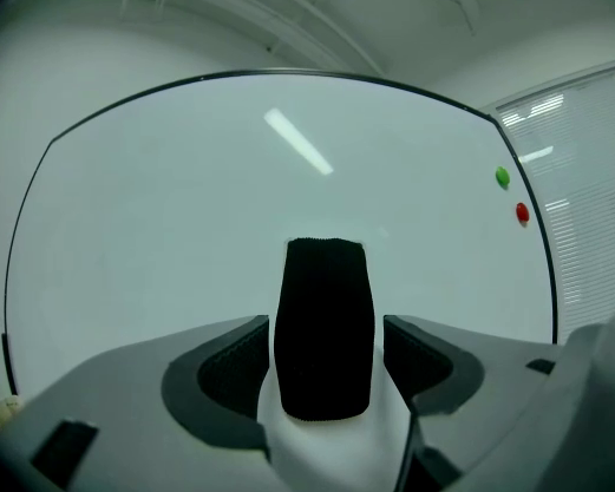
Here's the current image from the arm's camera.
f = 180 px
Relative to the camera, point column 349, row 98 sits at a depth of 18 centimetres.
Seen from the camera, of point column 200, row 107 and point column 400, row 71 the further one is point column 400, row 71.
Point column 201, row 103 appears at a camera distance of 18 centimetres.
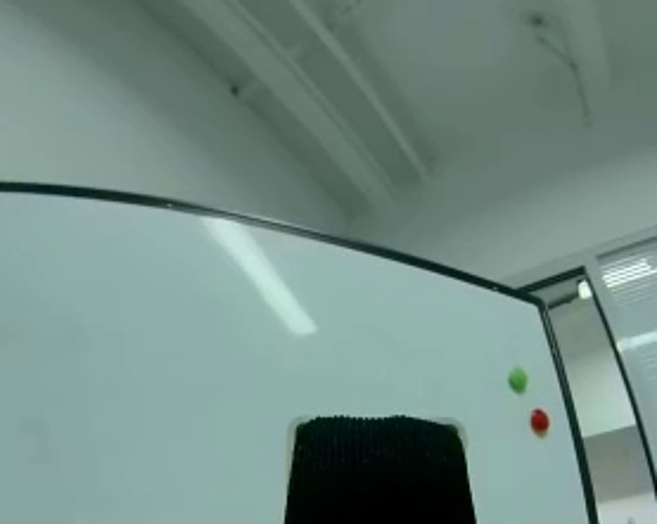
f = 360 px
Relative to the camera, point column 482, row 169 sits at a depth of 216 centimetres.
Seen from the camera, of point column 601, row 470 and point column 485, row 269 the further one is point column 485, row 269.
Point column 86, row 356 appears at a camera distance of 29 centimetres.
